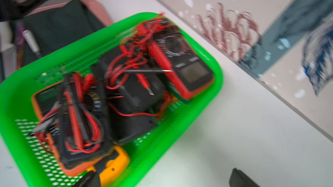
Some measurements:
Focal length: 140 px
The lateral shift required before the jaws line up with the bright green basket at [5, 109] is 24.6 cm left.
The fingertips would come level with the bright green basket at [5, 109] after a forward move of 11.8 cm.
